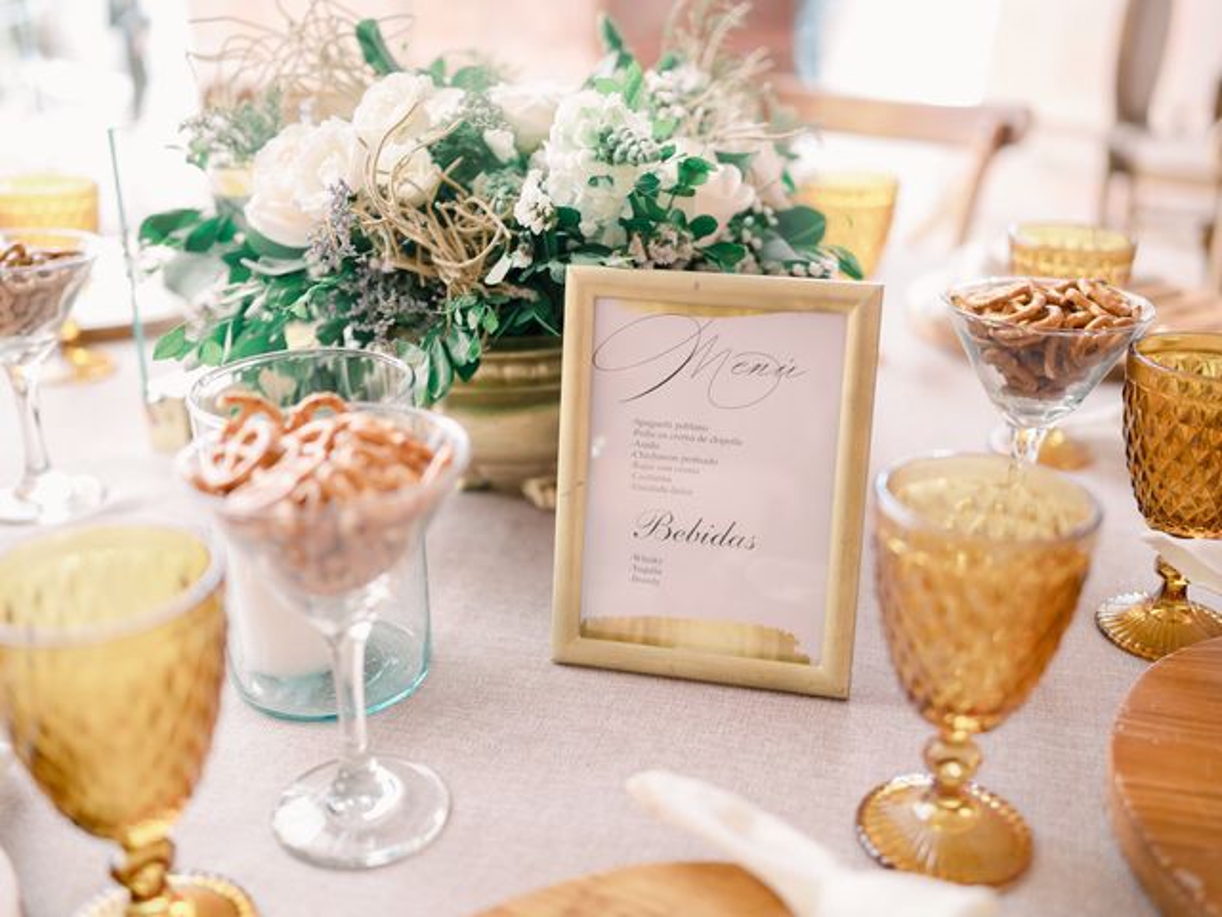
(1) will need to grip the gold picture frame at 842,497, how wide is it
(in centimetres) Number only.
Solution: 14.4
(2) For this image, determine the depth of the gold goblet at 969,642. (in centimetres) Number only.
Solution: 70.1
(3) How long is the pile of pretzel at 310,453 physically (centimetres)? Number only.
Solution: 9.8
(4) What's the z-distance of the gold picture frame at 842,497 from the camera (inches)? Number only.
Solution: 32.4
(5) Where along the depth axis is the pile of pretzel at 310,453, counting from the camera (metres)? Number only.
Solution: 0.704
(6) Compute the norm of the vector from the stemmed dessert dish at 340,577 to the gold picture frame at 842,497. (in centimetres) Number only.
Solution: 25.2
